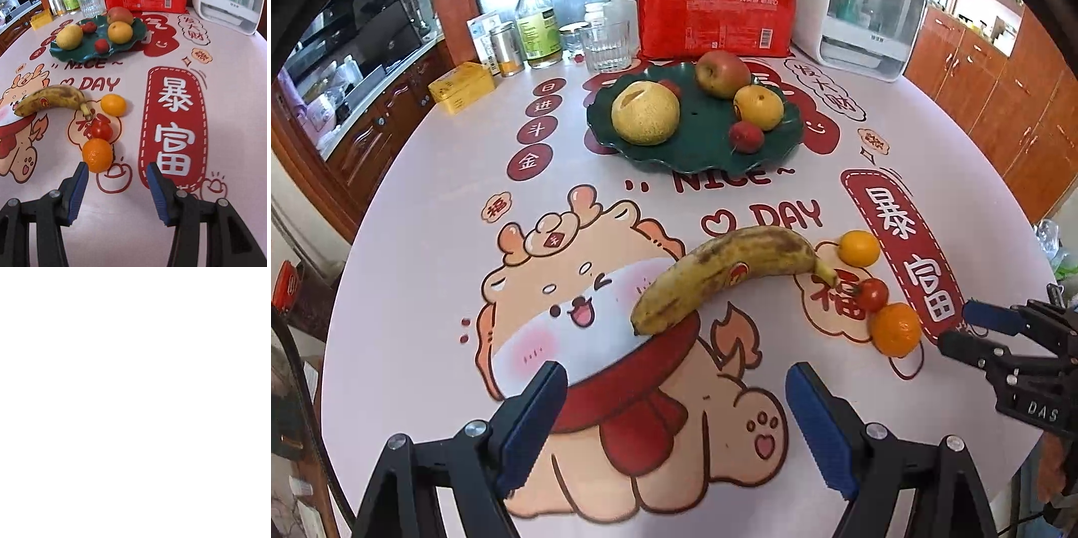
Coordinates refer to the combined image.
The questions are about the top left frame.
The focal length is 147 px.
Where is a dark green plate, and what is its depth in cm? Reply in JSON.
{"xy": [78, 54], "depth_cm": 29.2}
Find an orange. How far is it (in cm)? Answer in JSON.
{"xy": [97, 155], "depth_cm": 15.3}
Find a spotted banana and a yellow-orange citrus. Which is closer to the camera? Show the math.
Spotted banana: pixel (51, 102), depth ≈ 21.5 cm
Yellow-orange citrus: pixel (113, 105), depth ≈ 19.0 cm
Comparison: 19.0 < 21.5
Answer: yellow-orange citrus
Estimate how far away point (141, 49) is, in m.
0.277
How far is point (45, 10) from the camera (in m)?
0.512
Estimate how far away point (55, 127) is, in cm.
21.7
